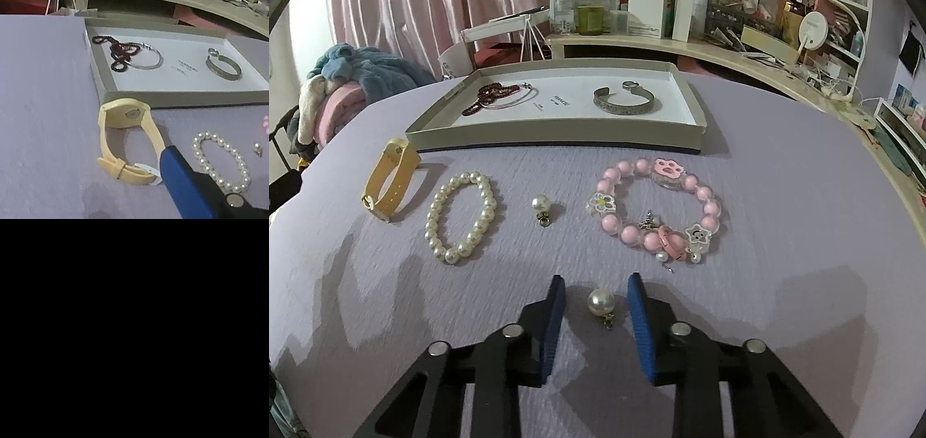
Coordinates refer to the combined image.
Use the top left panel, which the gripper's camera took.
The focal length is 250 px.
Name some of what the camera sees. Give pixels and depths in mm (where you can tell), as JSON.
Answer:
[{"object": "watch", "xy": [129, 140], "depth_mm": 243}, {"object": "pearl bracelet", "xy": [222, 159]}]

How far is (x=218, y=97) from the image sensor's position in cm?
30.2

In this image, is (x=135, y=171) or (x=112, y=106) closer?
(x=135, y=171)

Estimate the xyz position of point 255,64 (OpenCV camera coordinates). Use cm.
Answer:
(25.3, -8.3, 46.2)

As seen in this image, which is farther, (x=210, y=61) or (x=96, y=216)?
(x=210, y=61)

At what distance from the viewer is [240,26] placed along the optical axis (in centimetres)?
83.4

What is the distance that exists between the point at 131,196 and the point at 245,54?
0.424 metres

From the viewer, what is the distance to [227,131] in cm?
28.6

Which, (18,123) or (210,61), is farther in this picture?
(210,61)

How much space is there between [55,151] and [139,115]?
85mm

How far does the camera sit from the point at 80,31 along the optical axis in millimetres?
395

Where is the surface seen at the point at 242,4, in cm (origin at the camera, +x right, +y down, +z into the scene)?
(49.7, -42.9, 94.9)

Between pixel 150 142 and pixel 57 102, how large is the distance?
10.8cm

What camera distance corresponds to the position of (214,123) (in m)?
0.291

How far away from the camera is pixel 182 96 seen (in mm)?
282

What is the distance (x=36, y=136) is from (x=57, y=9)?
57.4cm

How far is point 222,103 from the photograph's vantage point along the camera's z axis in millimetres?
313

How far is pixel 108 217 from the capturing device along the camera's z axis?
179 mm
